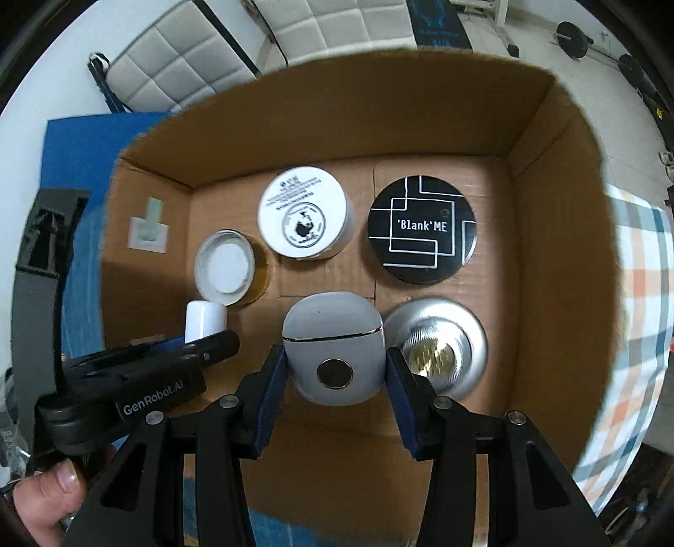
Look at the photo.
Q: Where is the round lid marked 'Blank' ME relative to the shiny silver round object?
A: Just above it in the photo, inside the box.
Q: Between the surface at (231, 398) and the box floor @ (337, 421), what's closest to the camera?
A: The surface at (231, 398).
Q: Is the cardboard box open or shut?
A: The cardboard box is open at the top.
Q: How far apart, point to point, are the open white jar @ (226, 267) and the grey rounded case @ (333, 345)?
A: 13.3 cm.
Q: What's the straight distance from the surface at (169, 268) over to the surface at (371, 275)?
A: 19.6 cm.
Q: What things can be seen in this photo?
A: There is a cardboard box holding several round containers, a rounded pale case and a shiny silver round object, with black gripper parts, a hand, quilted white seats, a checked cloth and a barbell around it.
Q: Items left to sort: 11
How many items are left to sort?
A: There are 11 items left to sort.
Q: Between the box floor @ (337, 421) and the printed lid @ (301, 213), what's the distance?
A: 16.9 cm.
